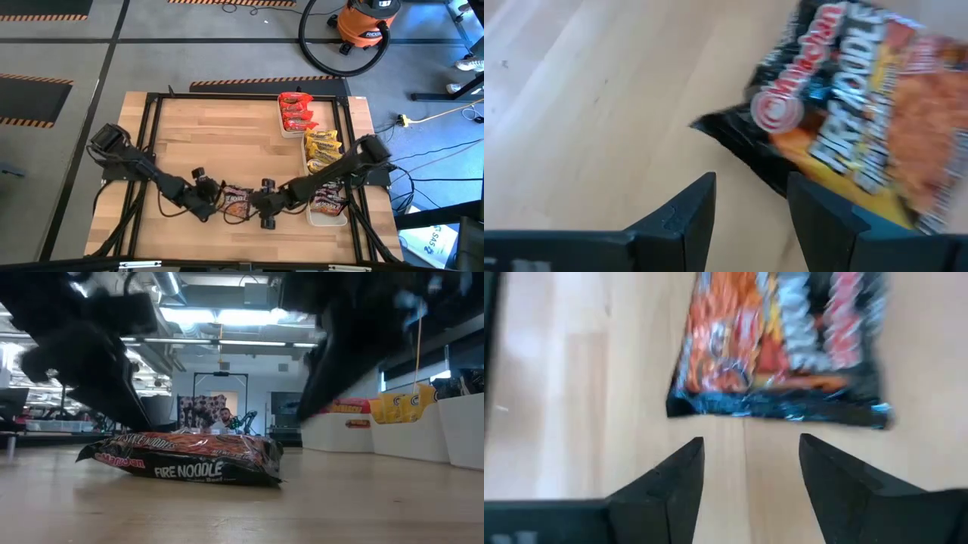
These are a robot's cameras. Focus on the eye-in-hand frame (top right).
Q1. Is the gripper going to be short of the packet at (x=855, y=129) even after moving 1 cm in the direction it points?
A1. yes

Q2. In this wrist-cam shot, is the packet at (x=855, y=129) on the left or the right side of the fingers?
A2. right

